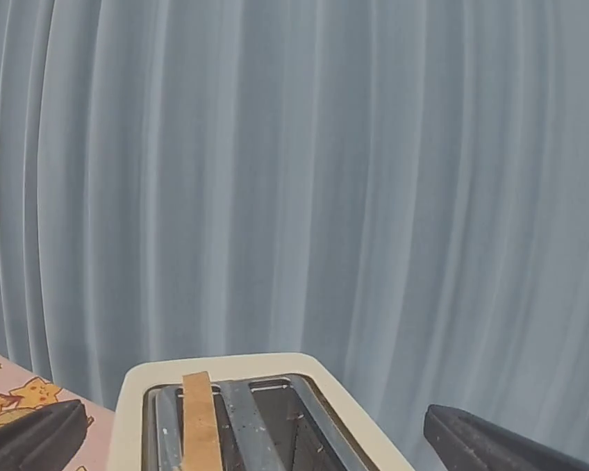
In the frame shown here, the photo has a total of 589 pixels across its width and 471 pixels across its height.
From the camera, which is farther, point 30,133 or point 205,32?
point 30,133

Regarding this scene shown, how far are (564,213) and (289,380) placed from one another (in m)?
0.724

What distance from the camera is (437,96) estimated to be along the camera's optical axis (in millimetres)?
668

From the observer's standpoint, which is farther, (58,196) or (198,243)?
(58,196)

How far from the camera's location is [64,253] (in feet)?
3.149

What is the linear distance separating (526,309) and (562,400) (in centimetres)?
25.7

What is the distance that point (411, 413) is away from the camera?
0.788m

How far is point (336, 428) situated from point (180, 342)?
2.716 feet

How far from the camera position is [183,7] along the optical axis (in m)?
0.763

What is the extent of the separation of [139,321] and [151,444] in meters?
0.920

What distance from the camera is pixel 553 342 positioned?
0.686 m

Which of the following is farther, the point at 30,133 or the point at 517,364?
the point at 30,133

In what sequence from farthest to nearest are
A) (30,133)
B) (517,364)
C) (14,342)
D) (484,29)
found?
(14,342)
(30,133)
(517,364)
(484,29)

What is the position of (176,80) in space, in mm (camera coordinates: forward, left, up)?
(795, 278, 375)

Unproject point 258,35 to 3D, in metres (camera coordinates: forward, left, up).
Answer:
(0.737, 0.074, 0.446)

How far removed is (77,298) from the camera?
3.263 ft

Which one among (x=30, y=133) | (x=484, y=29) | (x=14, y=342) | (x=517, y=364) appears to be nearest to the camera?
(x=484, y=29)

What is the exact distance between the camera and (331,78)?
0.710 meters

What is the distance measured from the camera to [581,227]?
640 mm

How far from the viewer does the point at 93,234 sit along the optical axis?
91.2 cm

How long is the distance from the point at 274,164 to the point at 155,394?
25.10 inches

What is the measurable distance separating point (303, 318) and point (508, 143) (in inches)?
22.18

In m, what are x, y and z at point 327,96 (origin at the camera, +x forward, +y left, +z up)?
(0.716, -0.071, 0.285)
